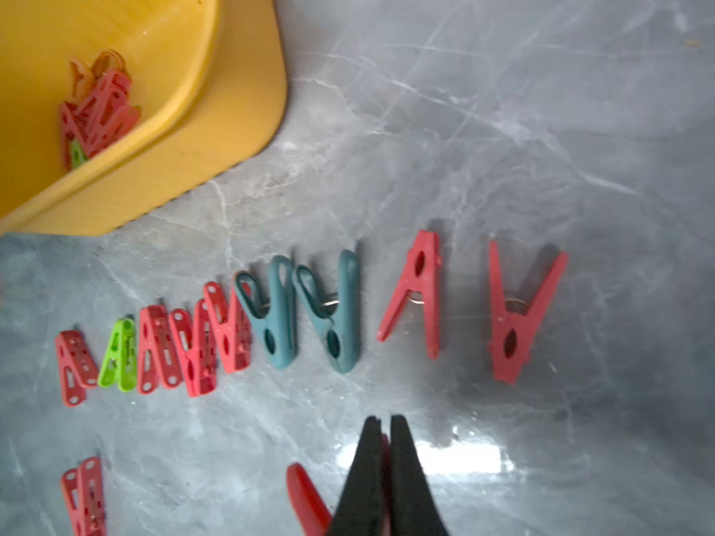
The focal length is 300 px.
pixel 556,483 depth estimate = 12.1 centimetres
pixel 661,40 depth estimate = 11.2 centimetres
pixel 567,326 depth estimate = 12.1 centimetres
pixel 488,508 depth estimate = 13.1 centimetres
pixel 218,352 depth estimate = 20.5 centimetres
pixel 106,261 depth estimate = 26.3 centimetres
